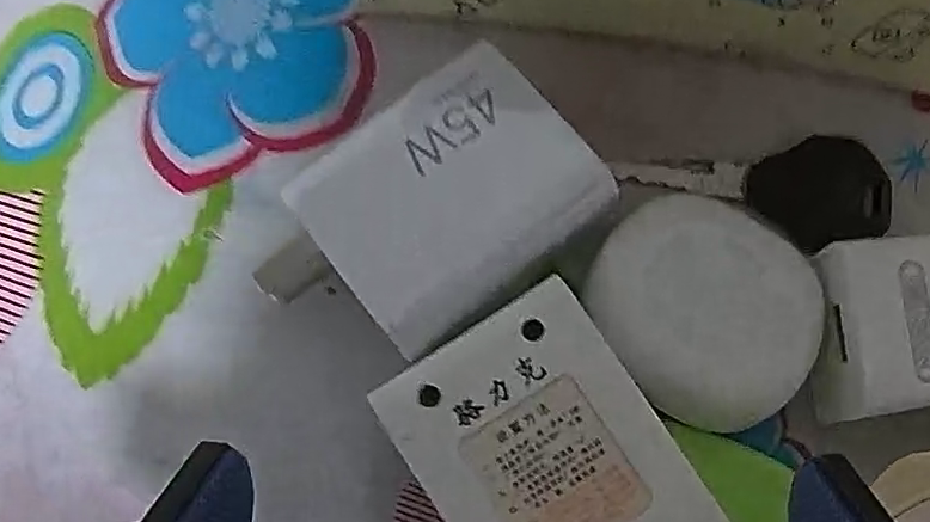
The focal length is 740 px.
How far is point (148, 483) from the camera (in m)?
0.151
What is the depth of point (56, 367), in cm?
15.6
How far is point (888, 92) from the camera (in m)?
0.182
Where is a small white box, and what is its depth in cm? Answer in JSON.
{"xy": [916, 308], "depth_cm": 14.2}
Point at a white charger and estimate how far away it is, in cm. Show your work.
Pixel: (438, 210)
Edges: (345, 282), (559, 116)
Size in pixels = sqrt((559 - 345)**2 + (282 - 116)**2) = 271 px
Actual size ~ 5.4 cm
Depth = focal length * actual size / size in pixels = 740 * 5.4 / 271 = 14.7 cm
